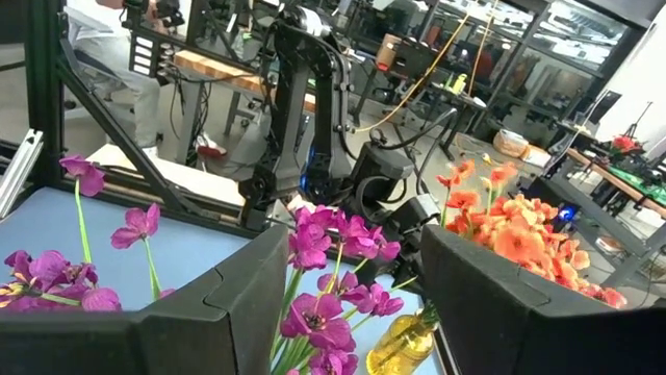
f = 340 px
**Does a tool sliding straight from the magenta blossom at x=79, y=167 to the yellow vase move toward the image's left edge?**
no

**Does the magenta blossom fall inside the right half of the frame?**
no

**To drag a selection box from the center of the magenta blossom to the center of the yellow vase in top-origin pixel coordinates, would the y displacement be negative or positive?**
positive

**Rotating the picture 90 degrees counterclockwise, which would sit farther right, the magenta blossom or the yellow vase?**
the yellow vase

**If the only one of the yellow vase and the magenta blossom left unmoved is the one nearest the lens, is the magenta blossom left unmoved?**
yes

